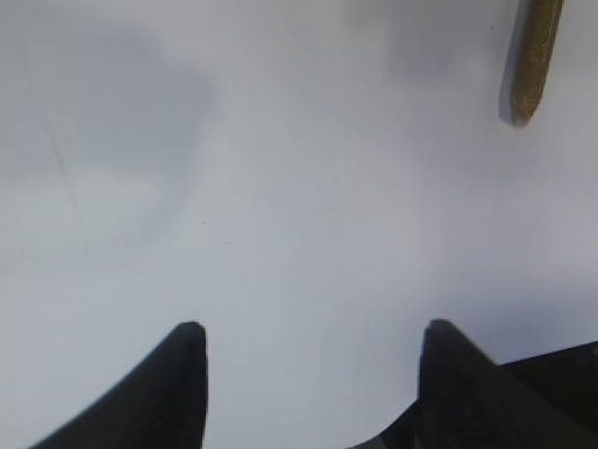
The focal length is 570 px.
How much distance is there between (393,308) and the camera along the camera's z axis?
29.3cm

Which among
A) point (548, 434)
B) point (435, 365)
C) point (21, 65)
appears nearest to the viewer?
point (548, 434)

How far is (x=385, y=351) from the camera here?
0.976 ft

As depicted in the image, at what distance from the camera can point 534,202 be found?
0.953 ft

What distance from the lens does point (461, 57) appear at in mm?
270

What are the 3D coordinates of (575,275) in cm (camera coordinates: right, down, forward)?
(14.5, 2.6, 30.2)

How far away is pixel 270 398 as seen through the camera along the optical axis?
294mm

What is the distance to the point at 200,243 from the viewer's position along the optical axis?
0.273 meters

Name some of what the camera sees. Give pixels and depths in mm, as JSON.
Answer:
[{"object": "gold glitter glue pen", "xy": [539, 37], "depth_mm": 263}]

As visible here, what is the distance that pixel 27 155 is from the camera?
10.02 inches

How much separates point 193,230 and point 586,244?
202mm

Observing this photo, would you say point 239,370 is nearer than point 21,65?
No

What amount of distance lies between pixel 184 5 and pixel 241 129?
59mm

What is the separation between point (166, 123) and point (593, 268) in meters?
0.230

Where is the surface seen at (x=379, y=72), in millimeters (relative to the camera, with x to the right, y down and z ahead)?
(38, -71, 266)

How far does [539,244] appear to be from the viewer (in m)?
0.296

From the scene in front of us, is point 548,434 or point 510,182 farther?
point 510,182

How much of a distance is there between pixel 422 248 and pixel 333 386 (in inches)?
3.35
